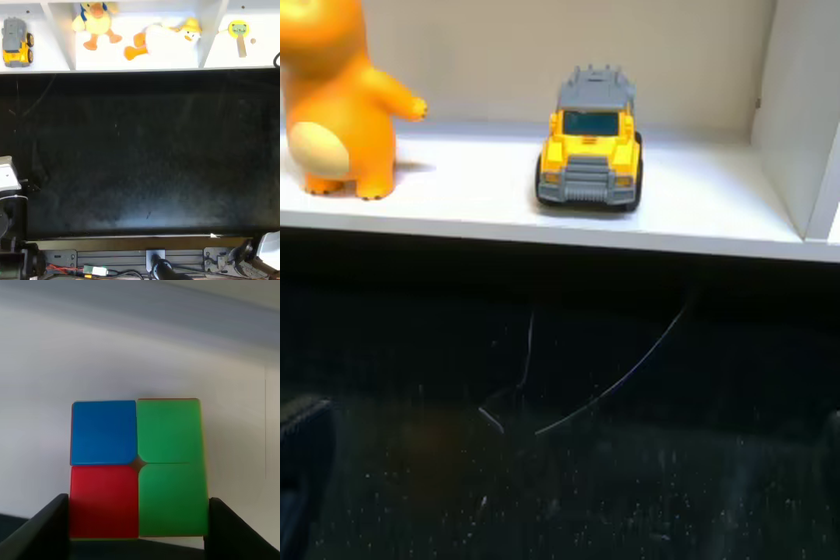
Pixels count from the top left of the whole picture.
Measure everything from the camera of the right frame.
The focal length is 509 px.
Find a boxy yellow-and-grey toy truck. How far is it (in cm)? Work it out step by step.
Position in the image: (590, 141)
Edges: (550, 133), (640, 142)
Apparent size = √((640 - 550)² + (142 - 133)²) = 90 px
Physical size ≈ 5.3 cm
Depth = focal length · physical size / apparent size = 509 · 5.3 / 90 = 30.0 cm
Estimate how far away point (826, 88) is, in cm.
26.9
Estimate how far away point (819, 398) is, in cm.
30.1
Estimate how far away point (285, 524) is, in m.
0.085
